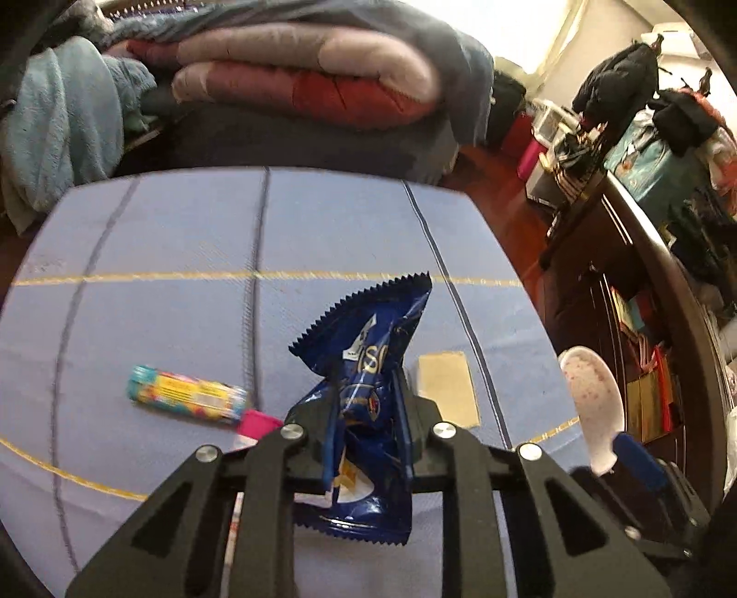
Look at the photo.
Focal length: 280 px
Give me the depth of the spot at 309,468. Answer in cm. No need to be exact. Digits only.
6
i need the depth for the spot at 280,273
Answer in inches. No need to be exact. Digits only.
8
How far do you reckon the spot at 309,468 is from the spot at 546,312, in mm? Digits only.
1228
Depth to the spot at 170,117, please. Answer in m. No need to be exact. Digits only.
0.42
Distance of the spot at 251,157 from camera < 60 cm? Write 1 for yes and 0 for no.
1
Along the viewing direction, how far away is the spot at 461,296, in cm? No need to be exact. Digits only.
24
